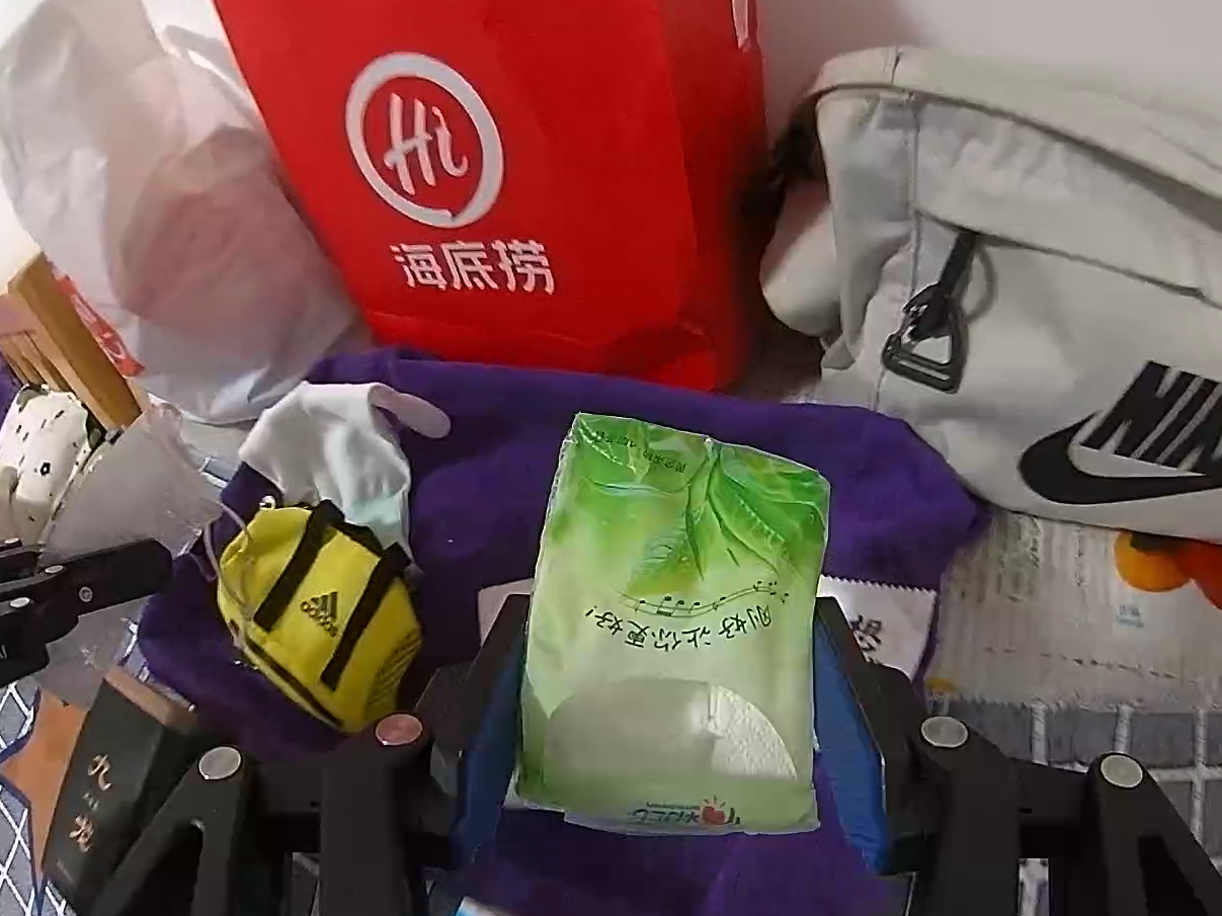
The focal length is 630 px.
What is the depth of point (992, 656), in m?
0.211
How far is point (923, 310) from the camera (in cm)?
21.8
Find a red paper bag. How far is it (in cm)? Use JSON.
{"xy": [504, 62], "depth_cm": 18.7}
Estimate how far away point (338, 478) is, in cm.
28.2
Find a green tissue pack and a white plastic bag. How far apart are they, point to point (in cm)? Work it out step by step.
Green tissue pack: at (667, 656), depth ≈ 10.0 cm
White plastic bag: at (183, 227), depth ≈ 25.8 cm
Gap in the image plane ≈ 32.2 cm
Depth gap = 25.8 - 10.0 = 15.8 cm
Distance = √(gap in the image plane² + depth gap²) = √(32.2² + 15.8²) = 35.9 cm
